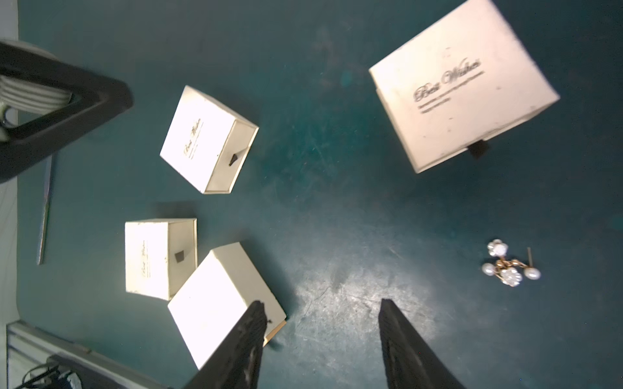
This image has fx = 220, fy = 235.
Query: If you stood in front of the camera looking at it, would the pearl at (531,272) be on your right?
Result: No
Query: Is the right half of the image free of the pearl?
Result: No
